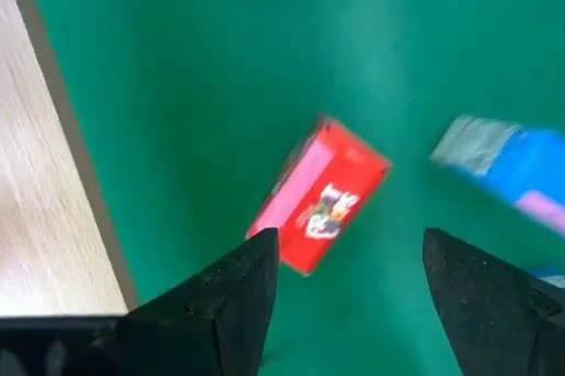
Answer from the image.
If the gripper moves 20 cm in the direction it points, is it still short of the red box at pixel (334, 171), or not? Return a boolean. False
